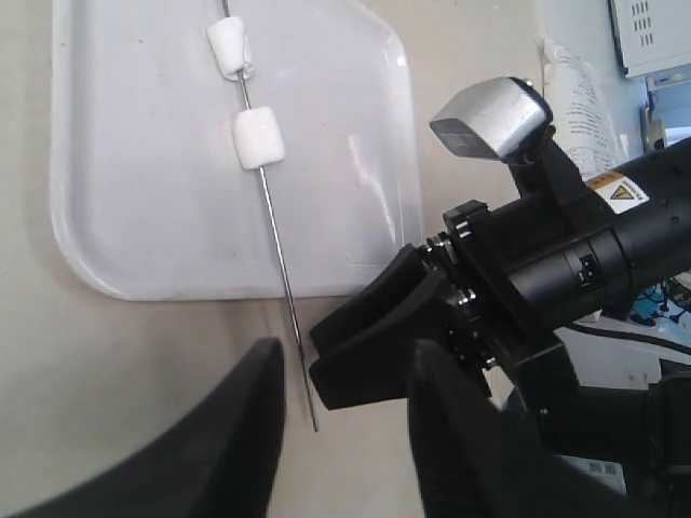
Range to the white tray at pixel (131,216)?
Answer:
20.8 cm.
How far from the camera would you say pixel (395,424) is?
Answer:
33.9 cm.
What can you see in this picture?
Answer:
A white tray, a thin skewer with two white marshmallow-like pieces on it, a black robot gripper, and some equipment and cables on the right.
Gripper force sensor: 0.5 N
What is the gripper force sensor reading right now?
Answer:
It reads 0.5 N.
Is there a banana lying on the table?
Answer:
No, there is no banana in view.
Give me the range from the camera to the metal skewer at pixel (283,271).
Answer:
27.0 cm.
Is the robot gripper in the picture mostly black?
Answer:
Yes, mostly black.
